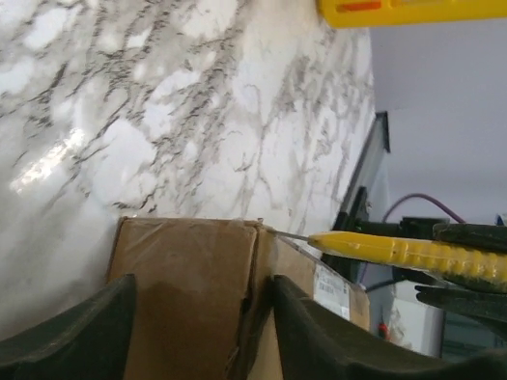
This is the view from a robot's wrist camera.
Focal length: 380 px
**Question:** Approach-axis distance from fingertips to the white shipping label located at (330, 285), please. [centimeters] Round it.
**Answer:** Approx. 4 cm

